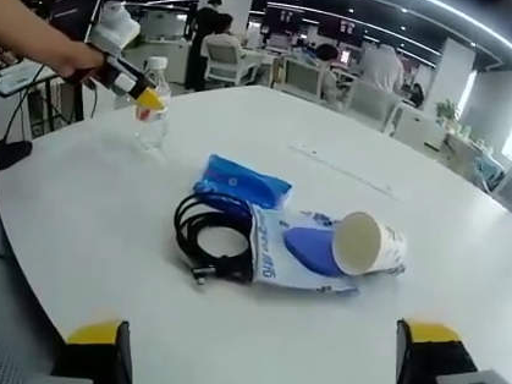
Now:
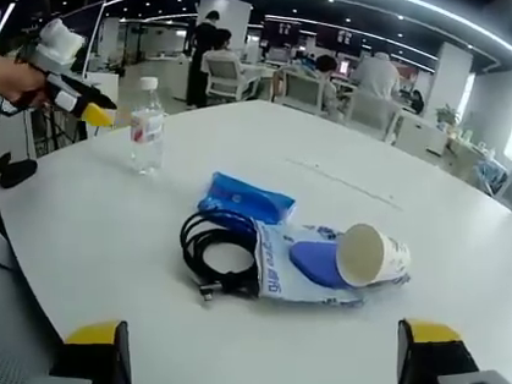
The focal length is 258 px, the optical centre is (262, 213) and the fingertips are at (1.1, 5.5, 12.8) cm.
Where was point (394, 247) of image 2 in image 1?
[391, 236]
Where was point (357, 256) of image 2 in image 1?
[353, 244]
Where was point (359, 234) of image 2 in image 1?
[356, 222]
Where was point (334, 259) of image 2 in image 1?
[330, 247]
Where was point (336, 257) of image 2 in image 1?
[332, 244]
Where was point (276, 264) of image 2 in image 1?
[271, 250]
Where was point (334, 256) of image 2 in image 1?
[330, 243]
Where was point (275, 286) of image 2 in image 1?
[270, 272]
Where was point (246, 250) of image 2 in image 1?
[241, 234]
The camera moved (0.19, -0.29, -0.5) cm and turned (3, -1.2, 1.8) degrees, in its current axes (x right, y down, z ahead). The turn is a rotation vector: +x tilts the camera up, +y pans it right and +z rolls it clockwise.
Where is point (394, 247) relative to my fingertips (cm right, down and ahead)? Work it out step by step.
Same point in image 1: (391, 236)
Lens distortion: too large to triangulate
Estimated depth ≈ 26.6 cm
Right of the camera ≈ 15.1 cm
Down from the camera ≈ 3.9 cm
Offset = (right, down, depth) - fingertips = (15.1, 3.9, 26.6) - (1.1, 5.5, 12.8) = (14.0, -1.6, 13.8) cm
Would closing now pinch that exact spot? no
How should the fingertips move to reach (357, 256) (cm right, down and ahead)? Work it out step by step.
Same point in image 1: (353, 244)
Lens distortion: small
With the camera's turn undone = (353, 244) rotated by (-3, 1.2, -1.8) degrees = (361, 255)
Parallax in x = 361 - 357 = 4 px, too small to triangulate
Estimated depth ≈ 27.9 cm
Right of the camera ≈ 10.9 cm
Down from the camera ≈ 4.9 cm
Offset = (right, down, depth) - fingertips = (10.9, 4.9, 27.9) - (1.1, 5.5, 12.8) = (9.8, -0.6, 15.1) cm
Would closing now pinch that exact spot? no
